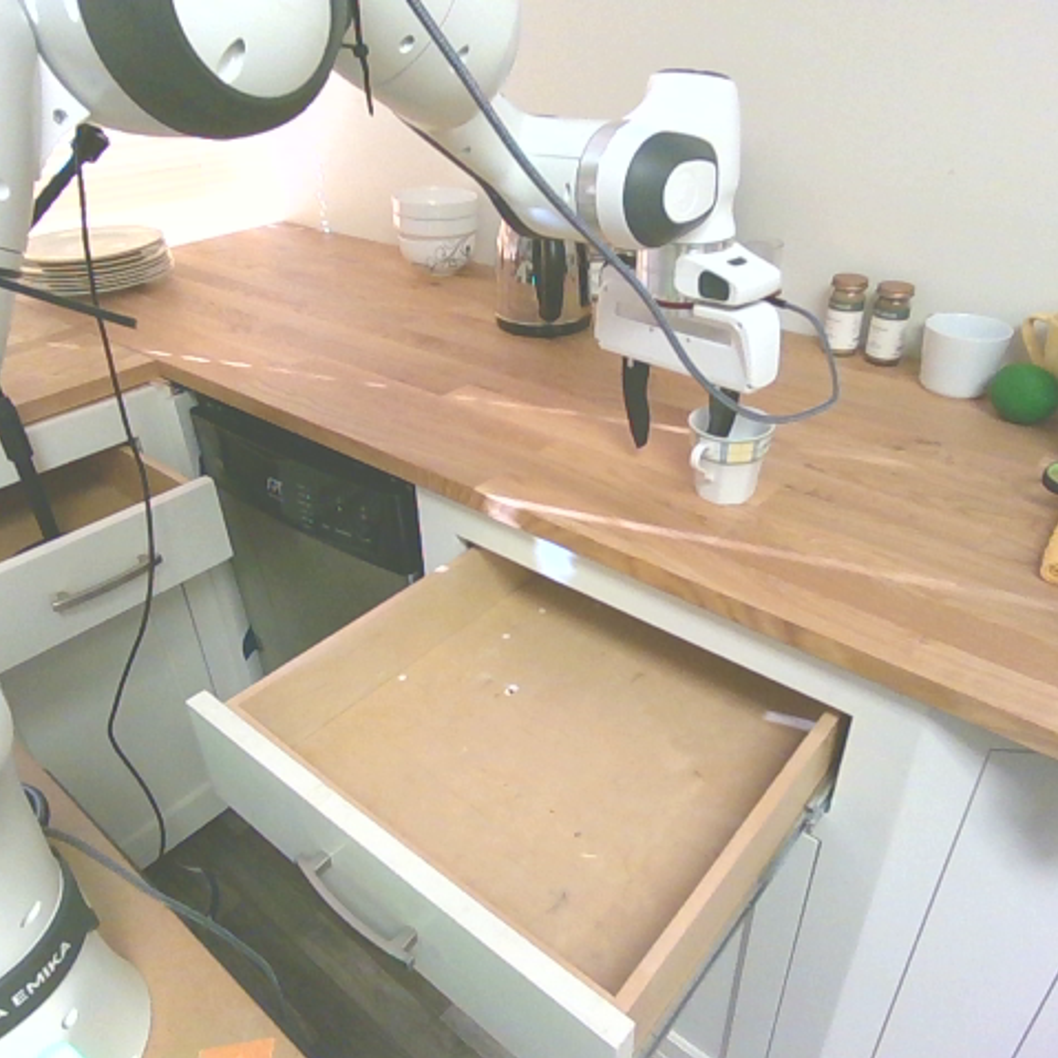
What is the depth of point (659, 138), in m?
0.637
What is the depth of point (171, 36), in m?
0.319
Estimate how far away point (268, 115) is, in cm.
35.9
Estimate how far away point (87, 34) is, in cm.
33.3
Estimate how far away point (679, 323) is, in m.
0.795
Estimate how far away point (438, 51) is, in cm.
46.3
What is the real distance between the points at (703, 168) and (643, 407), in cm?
26.6
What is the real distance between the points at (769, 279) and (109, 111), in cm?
52.5
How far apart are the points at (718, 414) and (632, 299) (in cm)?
13.8
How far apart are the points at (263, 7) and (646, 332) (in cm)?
53.9
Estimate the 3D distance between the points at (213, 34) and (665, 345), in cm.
54.6
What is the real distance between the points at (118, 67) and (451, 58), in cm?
19.4
